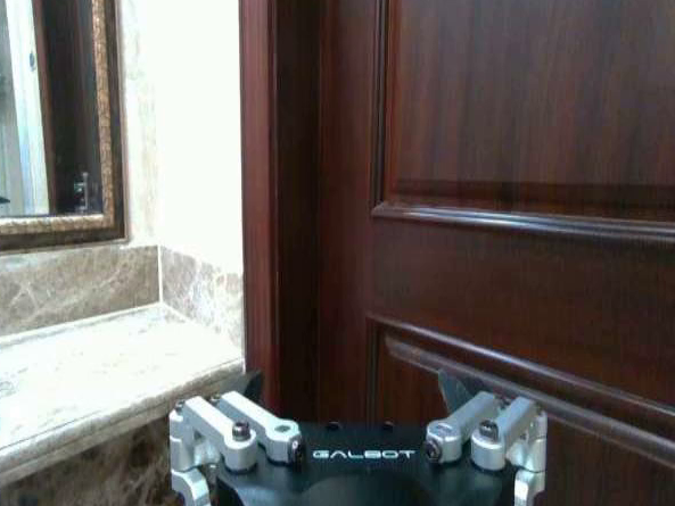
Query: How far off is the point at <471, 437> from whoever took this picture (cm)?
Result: 13.2 cm
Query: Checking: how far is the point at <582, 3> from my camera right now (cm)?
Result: 40.3 cm
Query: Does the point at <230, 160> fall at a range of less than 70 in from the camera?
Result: yes
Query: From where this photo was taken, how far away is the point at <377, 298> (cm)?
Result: 61.2 cm
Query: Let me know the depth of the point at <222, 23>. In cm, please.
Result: 71.3 cm
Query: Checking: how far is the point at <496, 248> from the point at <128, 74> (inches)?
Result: 32.7 in
